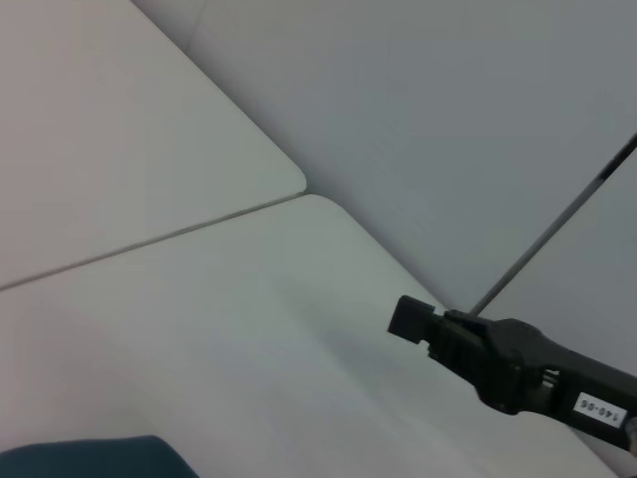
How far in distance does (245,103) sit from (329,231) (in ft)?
0.564

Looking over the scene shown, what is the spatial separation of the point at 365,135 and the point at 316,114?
0.055 meters

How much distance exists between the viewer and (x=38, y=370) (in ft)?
1.247

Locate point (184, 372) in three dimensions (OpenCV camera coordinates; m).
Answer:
(-0.079, 0.079, 0.425)

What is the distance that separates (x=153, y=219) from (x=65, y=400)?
0.169m

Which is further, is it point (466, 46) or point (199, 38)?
point (199, 38)

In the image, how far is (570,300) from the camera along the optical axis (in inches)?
21.79

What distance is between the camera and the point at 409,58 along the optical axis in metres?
0.580

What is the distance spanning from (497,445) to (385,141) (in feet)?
0.860

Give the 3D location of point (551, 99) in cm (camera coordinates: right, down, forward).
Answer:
(16.8, -10.1, 52.0)

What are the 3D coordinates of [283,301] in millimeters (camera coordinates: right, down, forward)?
(-25, 45, 513)

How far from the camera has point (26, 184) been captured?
47.7 cm

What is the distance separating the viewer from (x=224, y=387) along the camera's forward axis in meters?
0.431

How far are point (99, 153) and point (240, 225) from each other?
11.6 centimetres

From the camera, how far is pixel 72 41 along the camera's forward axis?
62.9cm

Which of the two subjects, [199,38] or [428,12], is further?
[199,38]

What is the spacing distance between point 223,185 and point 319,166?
11.5 cm

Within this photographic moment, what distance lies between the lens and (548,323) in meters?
0.569

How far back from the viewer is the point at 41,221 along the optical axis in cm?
45.8

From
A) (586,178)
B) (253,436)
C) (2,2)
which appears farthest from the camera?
(2,2)

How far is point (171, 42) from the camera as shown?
0.715 metres

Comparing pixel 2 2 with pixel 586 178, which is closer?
pixel 586 178

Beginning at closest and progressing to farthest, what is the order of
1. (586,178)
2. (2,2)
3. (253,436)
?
(253,436) → (586,178) → (2,2)
